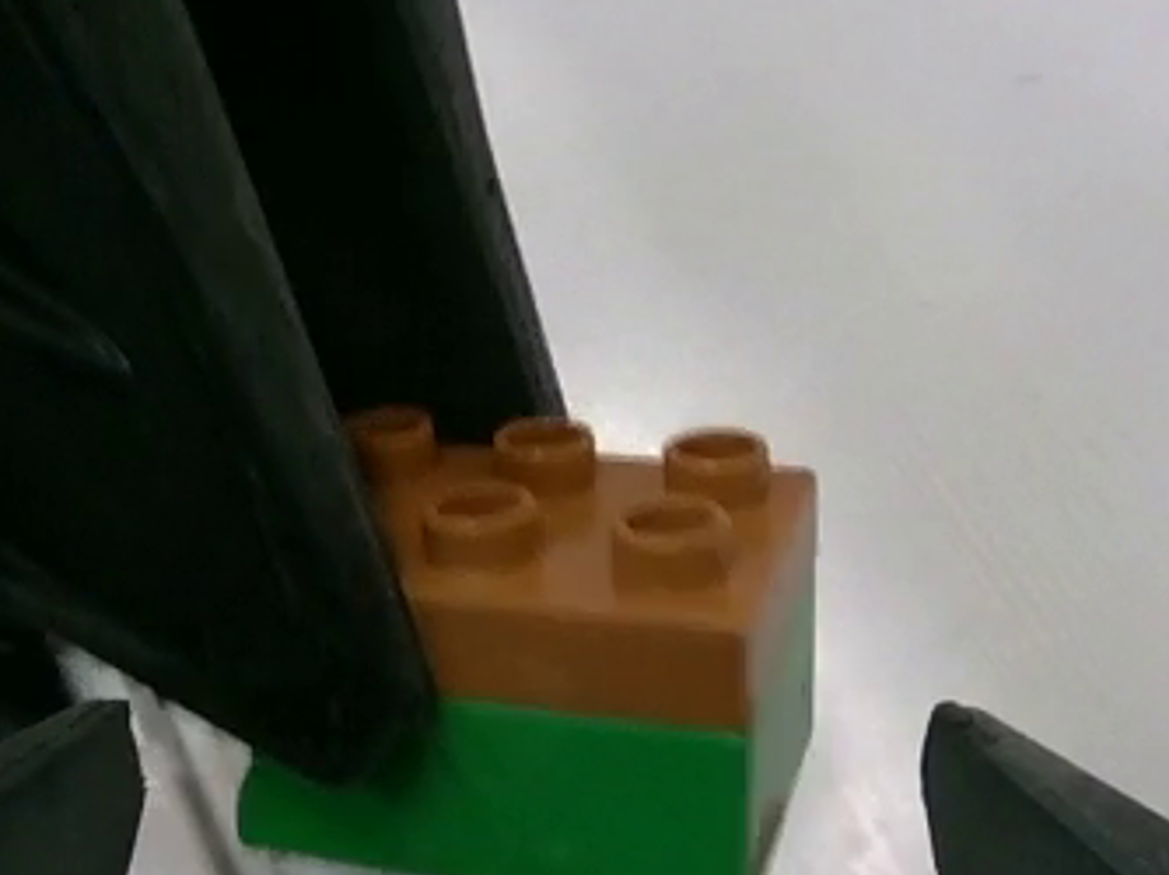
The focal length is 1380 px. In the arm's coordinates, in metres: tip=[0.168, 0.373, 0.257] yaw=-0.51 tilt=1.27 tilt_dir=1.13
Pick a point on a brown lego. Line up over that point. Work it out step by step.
Brown lego: pixel (575, 579)
Spot straight below the gripper: (526, 737)
Gap right in the image: about 0.015 m
Gap up in the image: about 0.000 m
Image right, in the arm's axes = (cos(yaw), sin(yaw)) = (cos(-0.51), sin(-0.51)) = (0.873, -0.488)
Image up, in the arm's axes = (-sin(yaw), cos(yaw)) = (0.488, 0.873)
Move = gap right * image right + gap up * image up = 0.015 * (0.873, -0.488) + 0.000 * (0.488, 0.873) = (0.013, -0.007) m
New position = tip + move = (0.168, 0.373) + (0.013, -0.007) = (0.181, 0.366) m
Distance to move = sqrt(0.013^2 + (-0.007)^2) = 0.015 m
Already lined up (within 0.02 m)? 0.015 < 0.02, so yes
